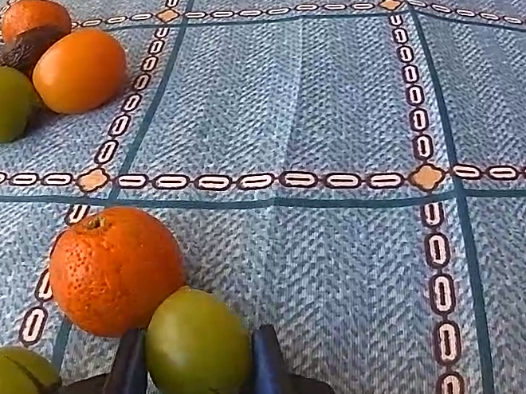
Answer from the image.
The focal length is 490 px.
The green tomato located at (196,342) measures 0.029m across.
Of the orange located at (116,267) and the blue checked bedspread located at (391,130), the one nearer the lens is the orange.
